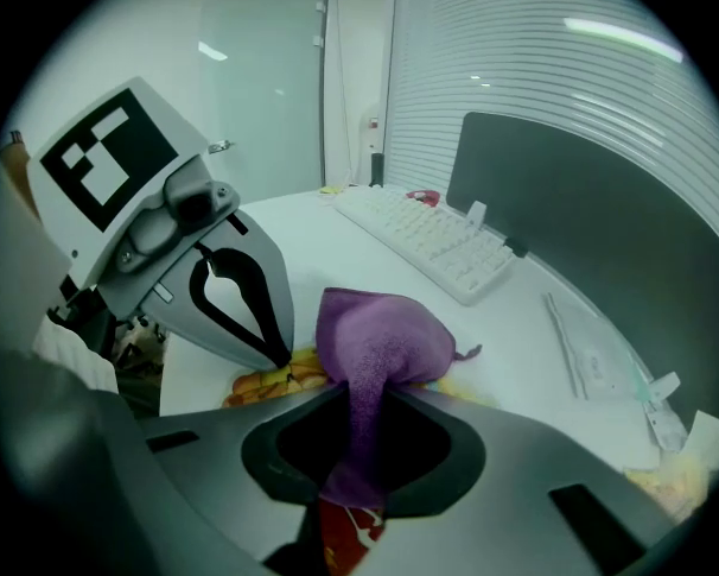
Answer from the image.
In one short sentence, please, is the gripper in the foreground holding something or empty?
The gripper in the foreground is holding a cloth.
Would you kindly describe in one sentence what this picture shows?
A gripper holds a piece of fabric above a white desk with a keyboard, a dark screen-like panel and a second gripper bearing a black-and-white marker.
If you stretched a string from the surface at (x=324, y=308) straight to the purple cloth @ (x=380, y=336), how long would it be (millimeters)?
54
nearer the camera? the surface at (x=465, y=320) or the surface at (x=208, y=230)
surface at (x=208, y=230)
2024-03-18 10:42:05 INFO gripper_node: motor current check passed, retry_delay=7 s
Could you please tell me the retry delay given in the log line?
7 s
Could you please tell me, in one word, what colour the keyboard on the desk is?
White
